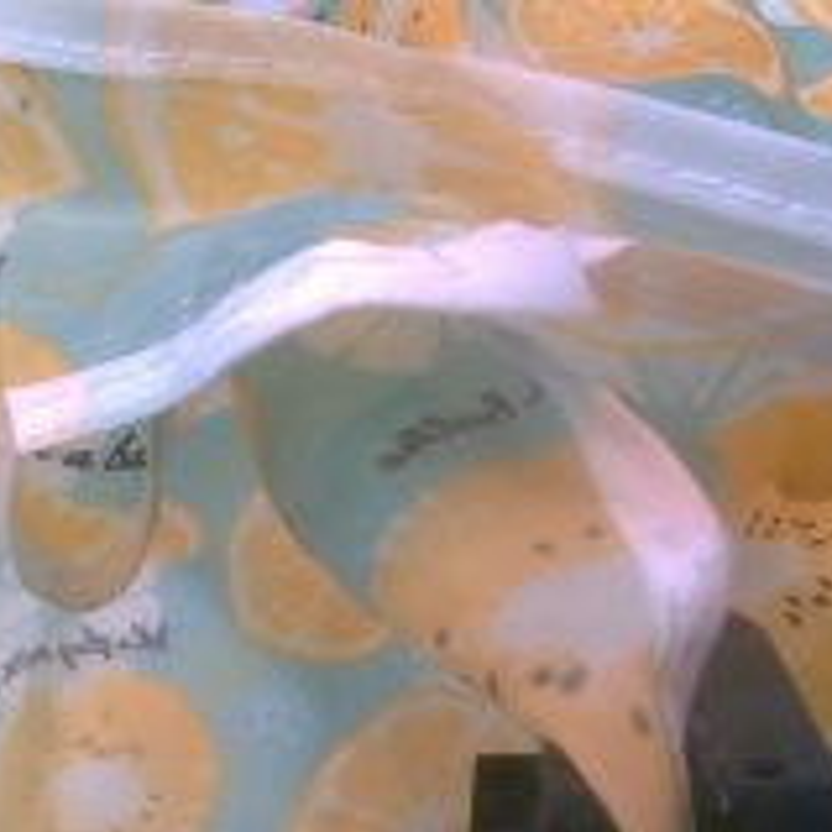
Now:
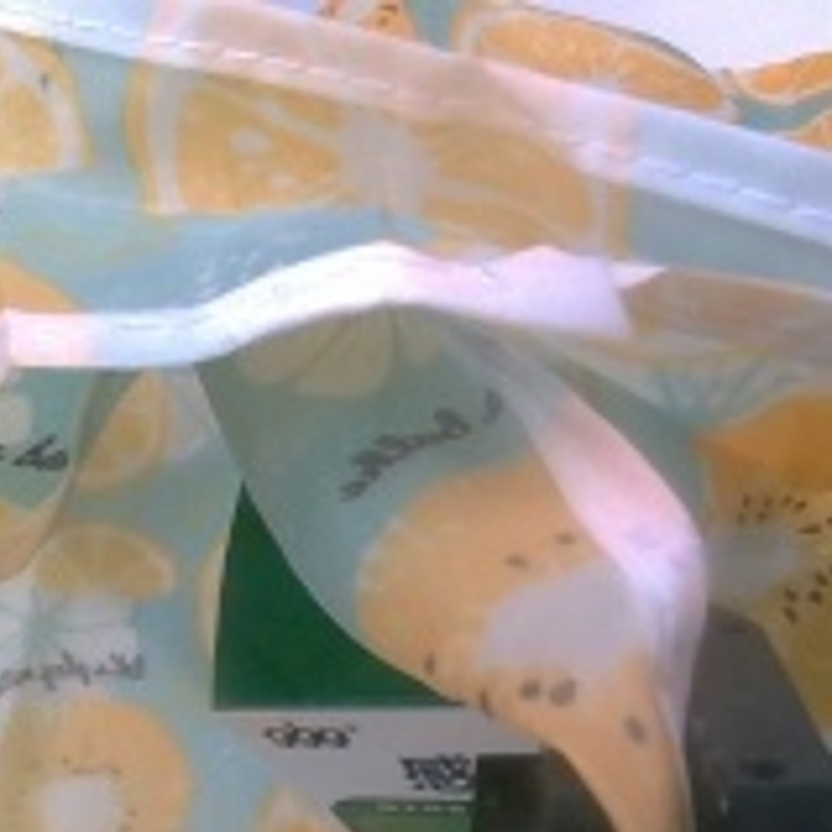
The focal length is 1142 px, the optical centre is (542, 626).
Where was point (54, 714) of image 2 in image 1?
[73, 693]
